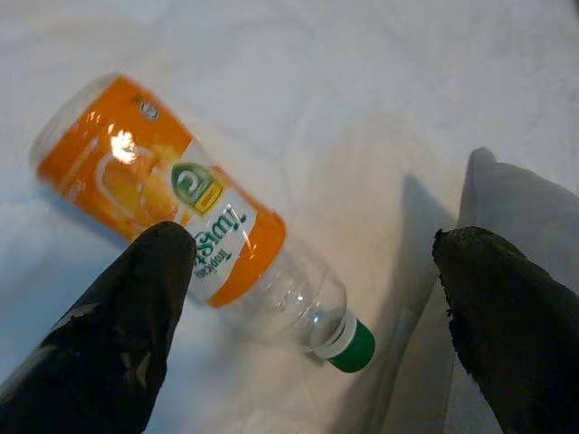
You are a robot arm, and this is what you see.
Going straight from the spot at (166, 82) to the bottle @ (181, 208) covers 9.9 cm.
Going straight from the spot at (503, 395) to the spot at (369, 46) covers 31.2 cm.
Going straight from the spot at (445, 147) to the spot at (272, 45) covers 18.9 cm.
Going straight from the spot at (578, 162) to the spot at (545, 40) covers 21.2 cm.
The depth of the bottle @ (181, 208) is 14.8 cm.
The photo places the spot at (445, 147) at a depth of 34.5 cm.
